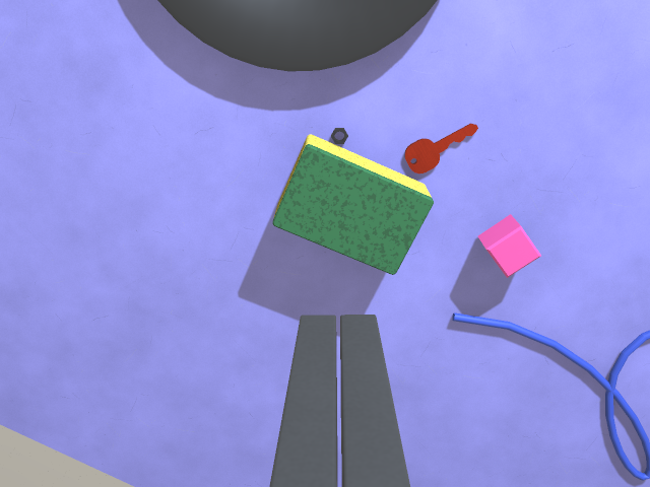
Operator: Estimate depth: the cube at pixel (509,246).
Robot: 38.5 centimeters
Operator: Check which of the sponge at pixel (352,205) and the surface at (258,376) is farther from the camera.
Robot: The surface at (258,376)
Operator: What is the distance between the nut at pixel (342,140) and the sponge at pixel (352,205), measured point to point?
Robot: 4.6 centimeters
Operator: Tell me the distance from the viewpoint to the key at pixel (433,150).
Robot: 38.5 centimeters
Operator: 70 centimeters — is the surface at (251,231) closer than that to the camera?
Robot: Yep
